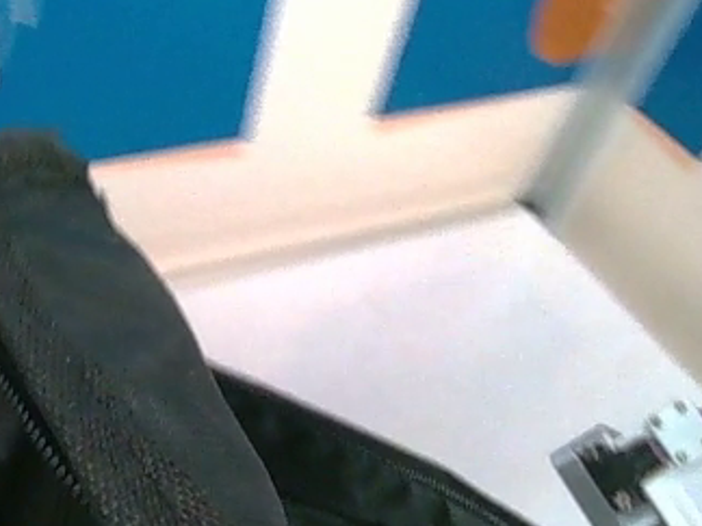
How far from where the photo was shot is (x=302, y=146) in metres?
0.754

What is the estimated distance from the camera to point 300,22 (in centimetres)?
65.7

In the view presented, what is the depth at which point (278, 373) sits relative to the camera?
70.5 centimetres

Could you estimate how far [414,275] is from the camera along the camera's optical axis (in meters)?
0.839

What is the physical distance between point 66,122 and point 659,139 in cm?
58.0

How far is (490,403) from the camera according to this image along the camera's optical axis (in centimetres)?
74.4

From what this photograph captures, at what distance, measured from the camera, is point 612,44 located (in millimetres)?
883

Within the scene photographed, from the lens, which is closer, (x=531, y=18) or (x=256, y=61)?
(x=256, y=61)

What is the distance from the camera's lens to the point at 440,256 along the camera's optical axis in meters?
0.868

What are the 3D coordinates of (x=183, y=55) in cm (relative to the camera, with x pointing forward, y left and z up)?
(61.7, 12.2, 15.0)

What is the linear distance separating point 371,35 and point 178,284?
0.265 m

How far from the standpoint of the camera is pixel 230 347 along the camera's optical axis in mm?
712

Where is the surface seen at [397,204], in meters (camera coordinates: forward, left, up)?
(0.891, -0.044, 0.058)

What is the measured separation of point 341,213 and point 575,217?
295 millimetres

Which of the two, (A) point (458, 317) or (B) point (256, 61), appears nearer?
(B) point (256, 61)

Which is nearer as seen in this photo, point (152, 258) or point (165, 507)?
point (165, 507)

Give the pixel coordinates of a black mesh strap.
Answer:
[122, 397]

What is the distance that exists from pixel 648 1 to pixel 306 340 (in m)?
0.451
